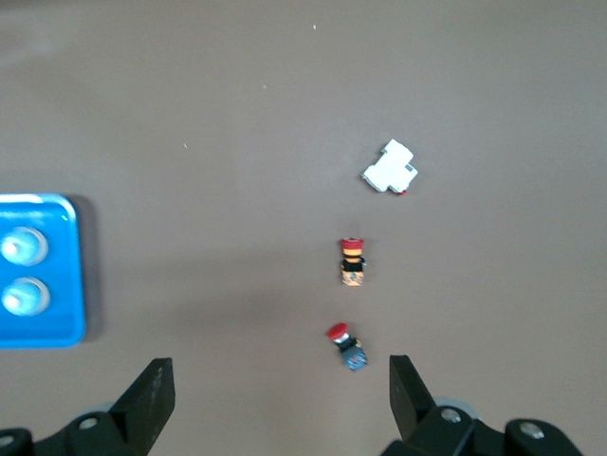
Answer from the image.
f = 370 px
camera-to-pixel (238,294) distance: 64.9cm.
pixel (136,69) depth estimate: 61.6cm.
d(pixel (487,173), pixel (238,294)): 47.9cm.
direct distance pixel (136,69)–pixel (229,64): 16.0cm.
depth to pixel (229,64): 61.3cm.
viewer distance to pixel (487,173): 62.4cm.
